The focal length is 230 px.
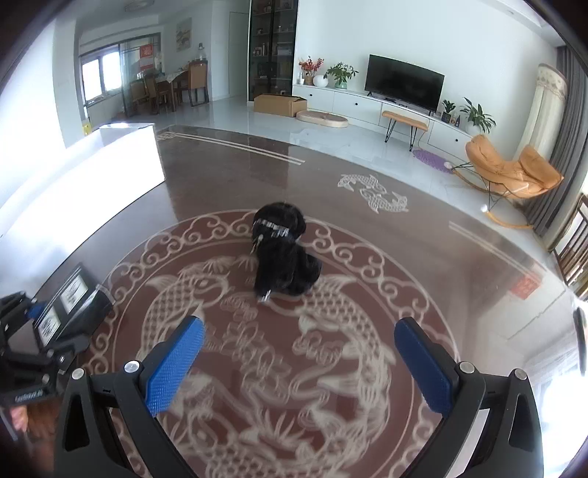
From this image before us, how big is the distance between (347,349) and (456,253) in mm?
201

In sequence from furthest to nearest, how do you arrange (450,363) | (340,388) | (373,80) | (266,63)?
(266,63) > (373,80) > (340,388) > (450,363)

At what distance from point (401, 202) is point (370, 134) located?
2296 mm

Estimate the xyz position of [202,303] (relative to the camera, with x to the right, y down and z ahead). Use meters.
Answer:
(-0.083, 0.044, 0.182)

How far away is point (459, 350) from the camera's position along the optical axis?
15.8cm

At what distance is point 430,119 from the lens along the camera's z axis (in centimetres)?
180.3

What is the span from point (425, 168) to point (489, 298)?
6.274 ft

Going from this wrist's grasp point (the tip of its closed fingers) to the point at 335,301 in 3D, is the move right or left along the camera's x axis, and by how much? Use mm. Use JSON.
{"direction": "right", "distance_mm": 32}

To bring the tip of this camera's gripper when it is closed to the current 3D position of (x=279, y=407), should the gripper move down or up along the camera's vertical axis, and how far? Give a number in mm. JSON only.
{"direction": "down", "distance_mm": 70}

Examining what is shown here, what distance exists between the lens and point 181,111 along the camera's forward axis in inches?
117.78

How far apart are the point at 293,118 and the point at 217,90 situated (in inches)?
92.54

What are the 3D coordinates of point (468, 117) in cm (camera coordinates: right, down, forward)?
(184.3, -147.1, 158.9)

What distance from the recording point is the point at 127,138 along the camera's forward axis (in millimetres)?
222

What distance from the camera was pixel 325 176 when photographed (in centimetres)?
34.3

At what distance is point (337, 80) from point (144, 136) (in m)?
2.810

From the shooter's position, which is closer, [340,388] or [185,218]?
[340,388]

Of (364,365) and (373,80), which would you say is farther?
(373,80)

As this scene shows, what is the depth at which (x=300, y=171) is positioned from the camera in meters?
0.349

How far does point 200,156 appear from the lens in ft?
1.268

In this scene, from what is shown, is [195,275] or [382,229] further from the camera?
[382,229]

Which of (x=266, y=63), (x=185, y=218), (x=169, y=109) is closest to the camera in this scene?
(x=185, y=218)

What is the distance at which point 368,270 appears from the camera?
21.8 cm

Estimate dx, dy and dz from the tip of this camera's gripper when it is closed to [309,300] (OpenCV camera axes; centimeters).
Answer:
(0.8, 0.5, 6.3)

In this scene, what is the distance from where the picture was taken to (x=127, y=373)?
0.183 ft

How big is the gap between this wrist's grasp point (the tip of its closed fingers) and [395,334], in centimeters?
5.6

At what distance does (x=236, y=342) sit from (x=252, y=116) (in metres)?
2.935

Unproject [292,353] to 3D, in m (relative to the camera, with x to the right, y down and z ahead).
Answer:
(-0.004, 0.076, 0.159)
